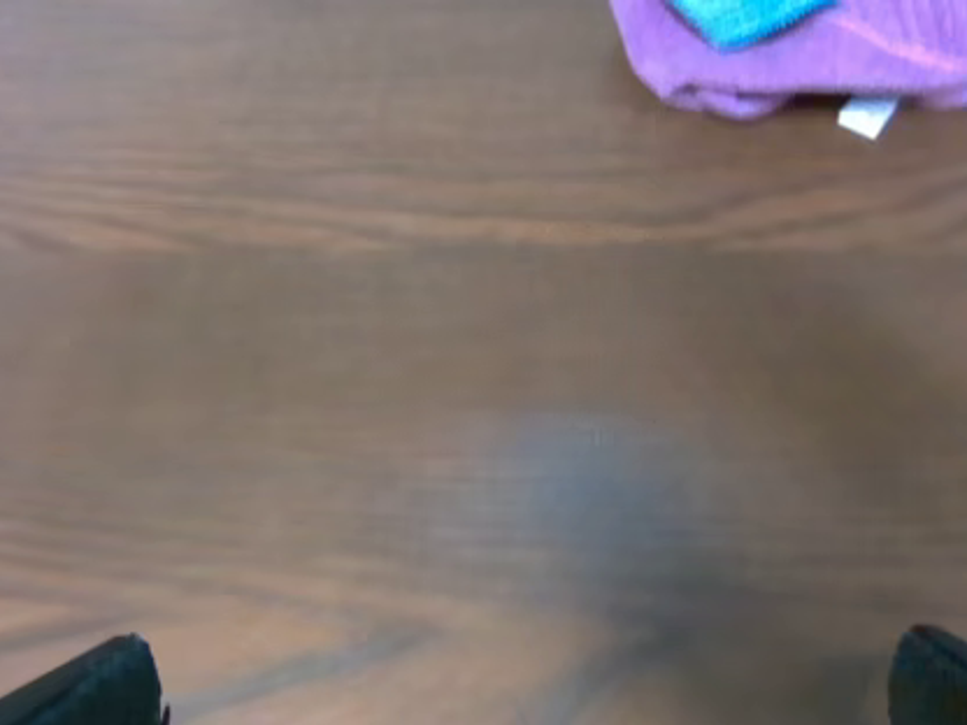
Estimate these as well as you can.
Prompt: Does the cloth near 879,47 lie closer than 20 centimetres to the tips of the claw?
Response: Nope.

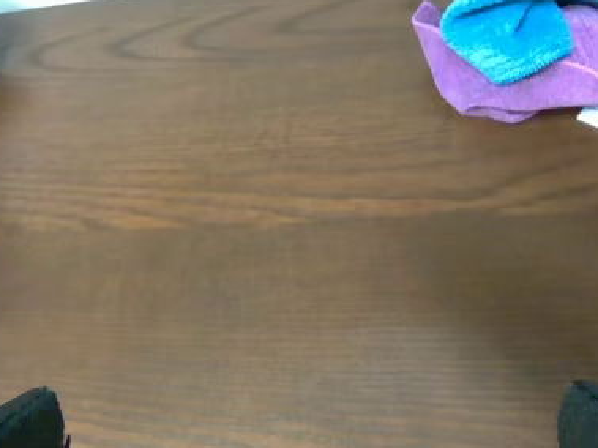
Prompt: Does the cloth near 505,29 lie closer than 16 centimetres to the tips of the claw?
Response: Nope.

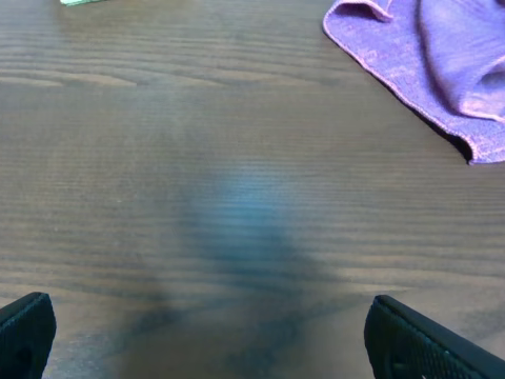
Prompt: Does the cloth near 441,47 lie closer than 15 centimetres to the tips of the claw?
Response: Nope.

